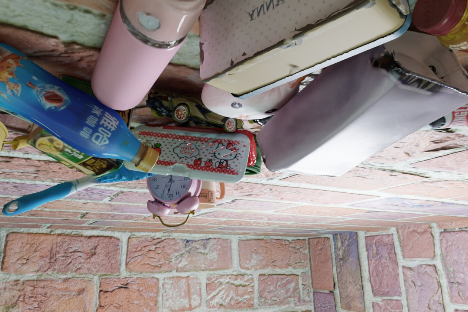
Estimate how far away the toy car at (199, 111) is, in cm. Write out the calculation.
Opposite edges: (146, 104), (242, 121)
Real span ≈ 14.0 cm
Span in the image = sqrt((242 - 146)^2 + (121 - 104)^2) = 97 px
Focal length ≈ 400 px
Depth = focal length * real span / span in the image = 400 * 14.0 / 97 = 57.7 cm
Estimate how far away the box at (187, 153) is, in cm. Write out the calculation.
Opposite edges: (134, 135), (256, 144)
Real span ≈ 19.9 cm
Span in the image = sqrt((256 - 134)^2 + (144 - 135)^2) = 122 px
Depth = focal length * real span / span in the image = 400 * 19.9 / 122 = 65.2 cm
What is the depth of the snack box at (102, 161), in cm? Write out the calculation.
Opposite edges: (75, 156), (135, 128)
Real span ≈ 12.1 cm
Span in the image = sqrt((135 - 75)^2 + (156 - 128)^2) = 66 px
Depth = focal length * real span / span in the image = 400 * 12.1 / 66 = 73.3 cm
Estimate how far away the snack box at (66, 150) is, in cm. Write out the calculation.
Opposite edges: (32, 124), (113, 171)
Real span ≈ 12.9 cm
Span in the image = sqrt((113 - 32)^2 + (171 - 124)^2) = 94 px
Depth = focal length * real span / span in the image = 400 * 12.9 / 94 = 54.9 cm
